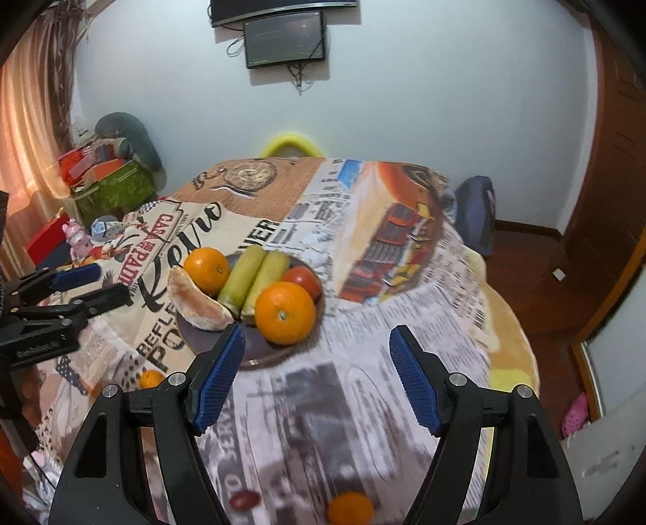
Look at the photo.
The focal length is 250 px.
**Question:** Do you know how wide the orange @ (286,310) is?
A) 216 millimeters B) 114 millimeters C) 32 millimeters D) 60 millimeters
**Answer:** D

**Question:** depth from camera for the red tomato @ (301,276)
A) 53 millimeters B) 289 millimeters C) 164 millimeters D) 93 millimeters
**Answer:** B

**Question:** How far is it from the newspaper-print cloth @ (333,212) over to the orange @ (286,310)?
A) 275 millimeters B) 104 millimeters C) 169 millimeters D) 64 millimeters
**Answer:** A

